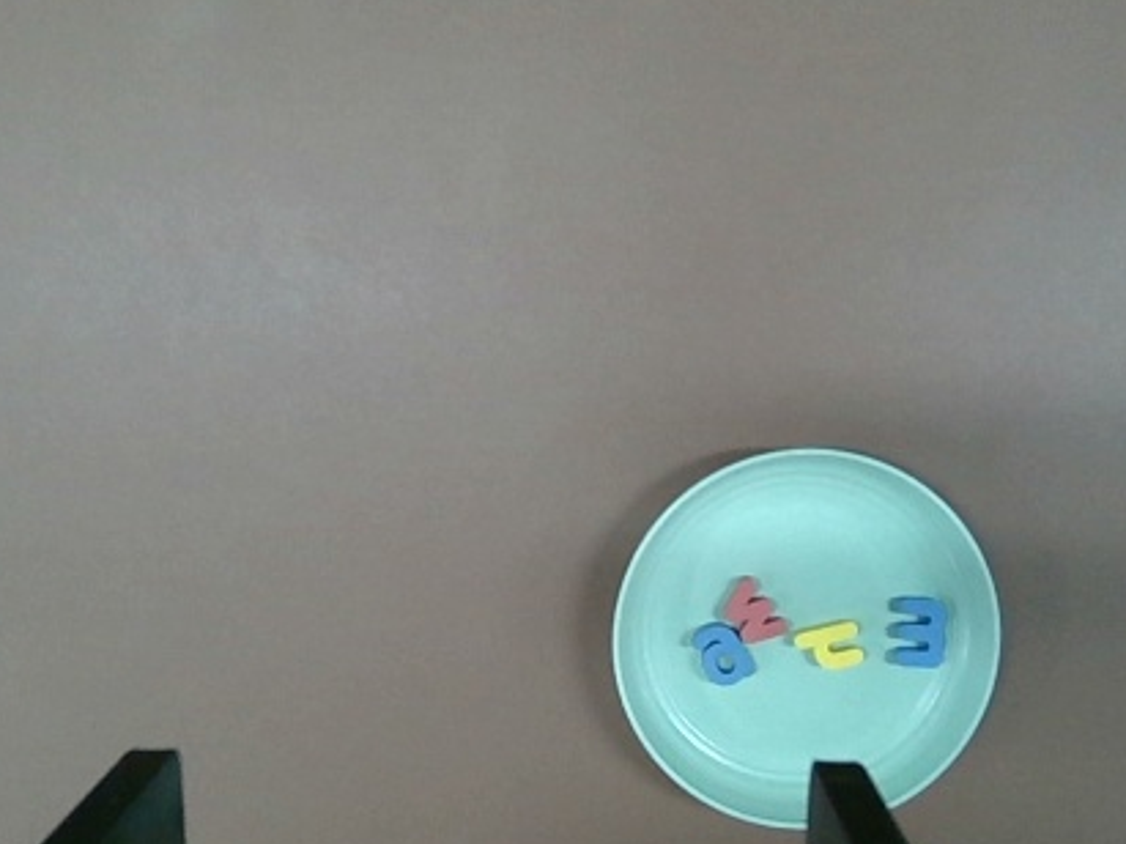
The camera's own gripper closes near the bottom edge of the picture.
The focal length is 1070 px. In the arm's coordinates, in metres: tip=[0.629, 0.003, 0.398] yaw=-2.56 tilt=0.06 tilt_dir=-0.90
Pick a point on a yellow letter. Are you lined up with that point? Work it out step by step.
Yellow letter: pixel (836, 637)
Where the gripper would land: (551, 507)
Gap right in the picture ≈ 0.150 m
Gap up in the picture ≈ -0.071 m
Picture right, in the arm's axes = (cos(yaw), sin(yaw)) = (cos(-2.56), sin(-2.56)) = (-0.836, -0.549)
Picture up, in the arm's axes = (-sin(yaw), cos(yaw)) = (0.549, -0.836)
Move = gap right * picture right + gap up * picture up = 0.150 * (-0.836, -0.549) + (-0.071) * (0.549, -0.836) = (-0.164, -0.023) m
New position = tip + move = (0.629, 0.003) + (-0.164, -0.023) = (0.465, -0.020) m
Length of the move = sqrt((-0.164)^2 + (-0.023)^2) = 0.166 m
Lined up (within 0.02 m)? 0.166 >= 0.02, so no
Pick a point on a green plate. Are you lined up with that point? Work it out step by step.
Green plate: pixel (699, 749)
Where the gripper would land: (551, 507)
Gap right in the picture ≈ 0.077 m
Gap up in the picture ≈ -0.129 m
Picture right, in the arm's axes = (cos(yaw), sin(yaw)) = (cos(-2.56), sin(-2.56)) = (-0.836, -0.549)
Picture up, in the arm's axes = (-sin(yaw), cos(yaw)) = (0.549, -0.836)
Move = gap right * picture right + gap up * picture up = 0.077 * (-0.836, -0.549) + (-0.129) * (0.549, -0.836) = (-0.135, 0.066) m
New position = tip + move = (0.629, 0.003) + (-0.135, 0.066) = (0.494, 0.069) m
Length of the move = sqrt((-0.135)^2 + 0.066^2) = 0.150 m
Lined up (within 0.02 m)? 0.150 >= 0.02, so no
